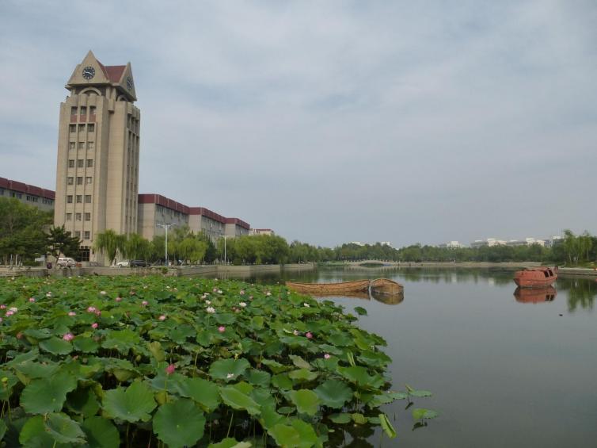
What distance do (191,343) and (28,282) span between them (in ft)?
29.1

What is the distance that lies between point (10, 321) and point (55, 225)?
48333 mm

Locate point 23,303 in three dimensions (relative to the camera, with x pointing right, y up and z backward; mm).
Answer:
(-4045, -1164, -6434)

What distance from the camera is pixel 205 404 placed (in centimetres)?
271

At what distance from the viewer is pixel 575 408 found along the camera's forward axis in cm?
628

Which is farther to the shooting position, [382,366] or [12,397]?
[382,366]

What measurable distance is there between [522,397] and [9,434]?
6.83 meters

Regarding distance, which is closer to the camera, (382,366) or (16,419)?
(16,419)

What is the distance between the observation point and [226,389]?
9.56 ft

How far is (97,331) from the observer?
4.74 meters

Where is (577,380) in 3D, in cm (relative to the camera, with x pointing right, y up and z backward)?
(492, -276, -772)

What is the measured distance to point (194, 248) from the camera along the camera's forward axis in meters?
48.9

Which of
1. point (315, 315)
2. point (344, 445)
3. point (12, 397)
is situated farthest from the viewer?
point (315, 315)

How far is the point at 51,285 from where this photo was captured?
10.7 meters

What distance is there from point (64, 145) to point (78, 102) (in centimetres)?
489

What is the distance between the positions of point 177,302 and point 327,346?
409 cm

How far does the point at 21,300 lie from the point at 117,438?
18.0 ft

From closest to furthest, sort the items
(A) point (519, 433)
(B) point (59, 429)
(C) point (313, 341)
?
(B) point (59, 429), (A) point (519, 433), (C) point (313, 341)

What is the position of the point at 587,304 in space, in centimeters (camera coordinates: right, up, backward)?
(1287, -357, -1952)

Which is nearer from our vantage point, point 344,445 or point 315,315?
point 344,445

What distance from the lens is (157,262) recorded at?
52.3 m

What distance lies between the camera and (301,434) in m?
2.64

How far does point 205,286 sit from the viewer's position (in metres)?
11.0
